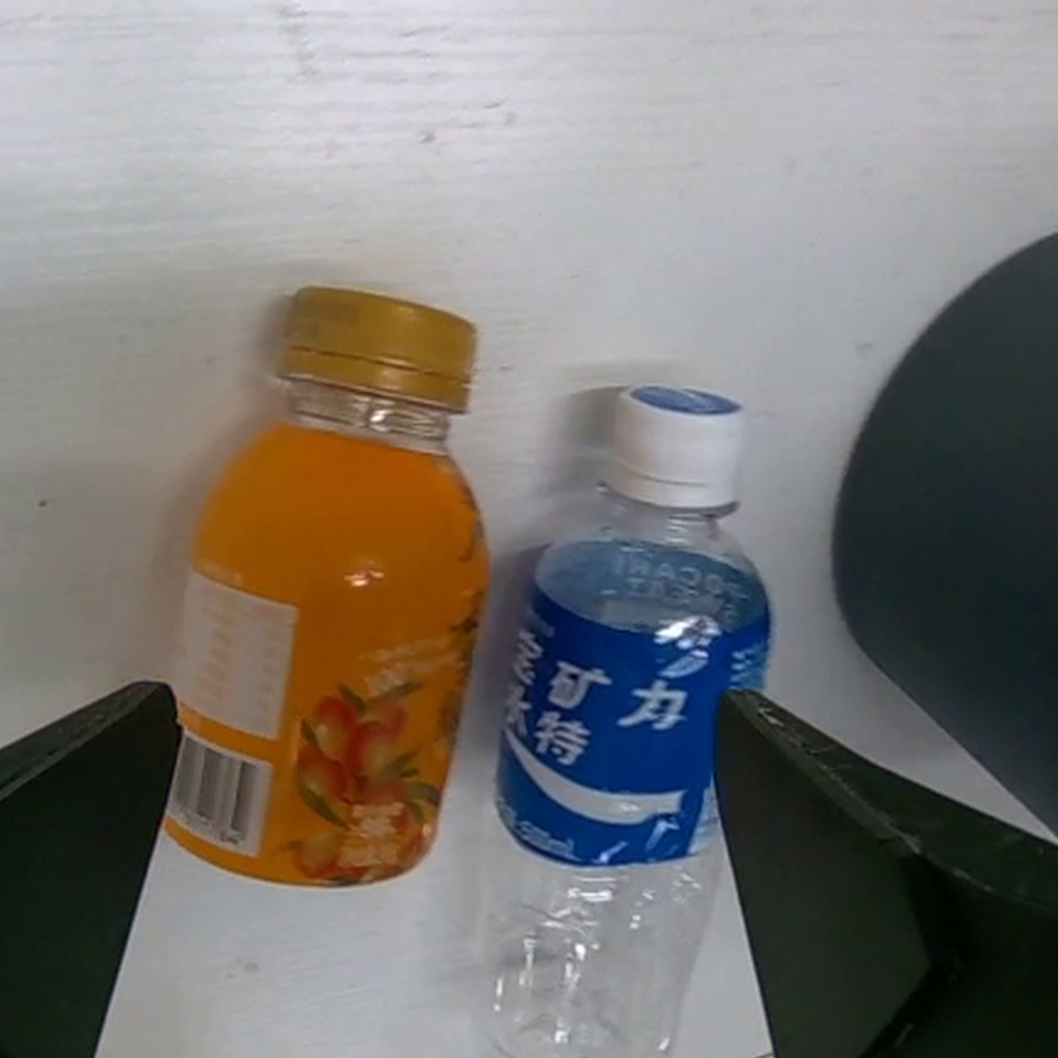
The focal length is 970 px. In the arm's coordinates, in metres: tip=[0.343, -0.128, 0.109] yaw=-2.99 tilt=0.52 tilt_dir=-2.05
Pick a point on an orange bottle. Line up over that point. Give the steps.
Orange bottle: pixel (335, 589)
Going straight down, the gripper lands at: (383, 605)
Gap right in the picture ≈ -0.008 m
Gap up in the picture ≈ 0.003 m
Picture right, in the arm's axes = (cos(yaw), sin(yaw)) = (cos(-2.99), sin(-2.99)) = (-0.989, -0.151)
Picture up, in the arm's axes = (-sin(yaw), cos(yaw)) = (0.151, -0.989)
Move = gap right × picture right + gap up × picture up = -0.008 × (-0.989, -0.151) + 0.003 × (0.151, -0.989) = (0.008, -0.002) m
Goal = tip + move = (0.343, -0.128) + (0.008, -0.002) = (0.351, -0.130) m
Distance to move = √(0.008² + (-0.002)²) = 0.008 m
Lined up to begin with (within 0.02 m)? 0.008 < 0.02, so yes
